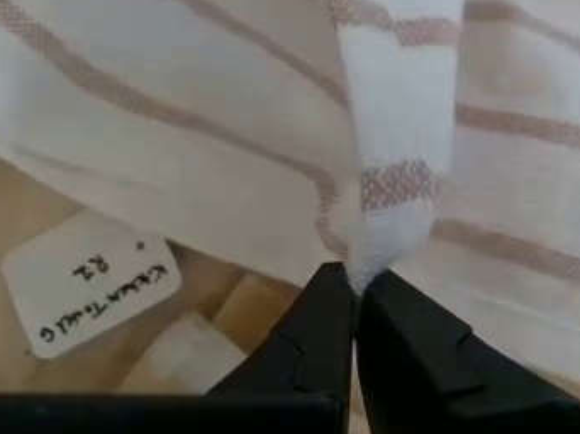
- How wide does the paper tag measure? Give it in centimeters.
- 3.6 cm
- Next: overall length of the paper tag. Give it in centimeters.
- 5.2 cm
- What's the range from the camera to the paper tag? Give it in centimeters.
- 17.0 cm
